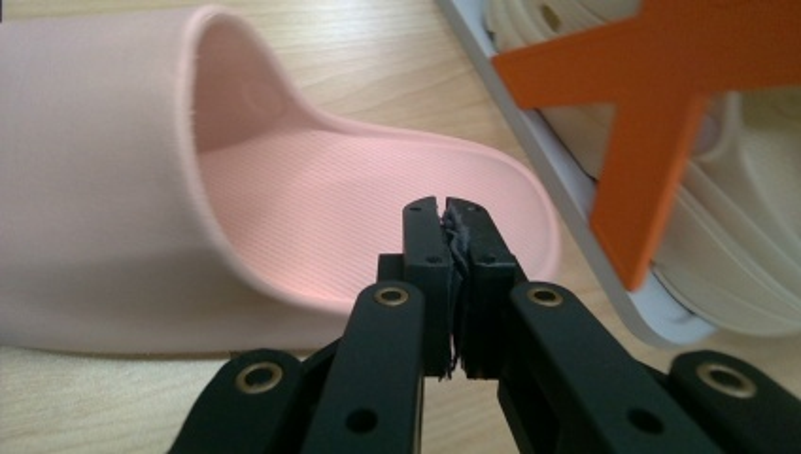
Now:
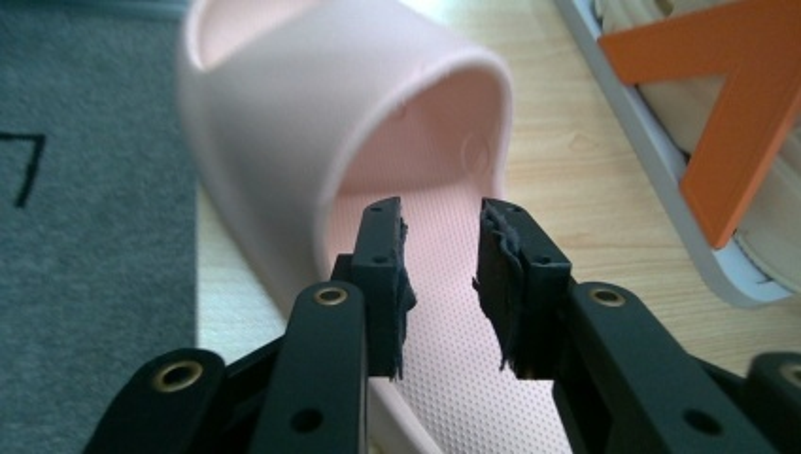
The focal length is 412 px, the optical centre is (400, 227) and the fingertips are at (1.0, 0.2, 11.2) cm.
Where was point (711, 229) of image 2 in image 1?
[623, 269]
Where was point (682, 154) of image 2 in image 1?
[593, 182]
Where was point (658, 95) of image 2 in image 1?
[559, 119]
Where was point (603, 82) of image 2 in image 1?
[502, 106]
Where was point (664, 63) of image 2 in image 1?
[556, 88]
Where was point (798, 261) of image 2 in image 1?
[716, 297]
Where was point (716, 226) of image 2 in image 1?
[629, 265]
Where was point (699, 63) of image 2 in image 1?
[589, 90]
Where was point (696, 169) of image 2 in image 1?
[602, 203]
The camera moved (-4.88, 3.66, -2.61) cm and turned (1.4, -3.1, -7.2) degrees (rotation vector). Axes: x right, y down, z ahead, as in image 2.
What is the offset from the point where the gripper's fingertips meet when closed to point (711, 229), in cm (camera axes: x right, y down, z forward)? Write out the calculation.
Match in image 1: (623, 269)
Lens distortion: small
Corrected for the turn = (623, 269) rotated by (-1.4, 3.1, 7.2) degrees = (646, 311)
Shift in y = 311 - 229 = 82 px
Pixels from centre = 311 - 227 = 84 px
Depth = (focal length * move down - pixels from centre * move ahead) / shift = (412 * 3.66 - 84 * (-2.61)) / 82 = (1507.92 - (-219.24)) / 82 = 1727.16 / 82 = 21.1 cm
Right of the camera: about 16.1 cm
Down from the camera: about 0.1 cm
Offset = (right, down, depth) - fingertips = (16.1, 0.1, 21.1) - (1.0, 0.2, 11.2) = (15.1, -0.1, 9.9) cm
If I closed now, would that point be between the fingertips? no
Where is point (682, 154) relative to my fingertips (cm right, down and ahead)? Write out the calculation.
Match in image 1: (593, 182)
Lens distortion: small
Corrected for the turn = (593, 182) rotated by (-1.4, 3.1, 7.2) degrees = (624, 218)
Shift in y = 218 - 154 = 64 px
Pixels from centre = 218 - 227 = -9 px
Depth = (focal length * move down - pixels from centre * move ahead) / shift = (412 * 3.66 - (-9) * (-2.61)) / 64 = (1507.92 - 23.49) / 64 = 1484.43 / 64 = 23.2 cm
Right of the camera: about 16.1 cm
Down from the camera: about -4.2 cm
Offset = (right, down, depth) - fingertips = (16.1, -4.2, 23.2) - (1.0, 0.2, 11.2) = (15.1, -4.4, 12.0) cm
If I closed now, would that point be between the fingertips? no
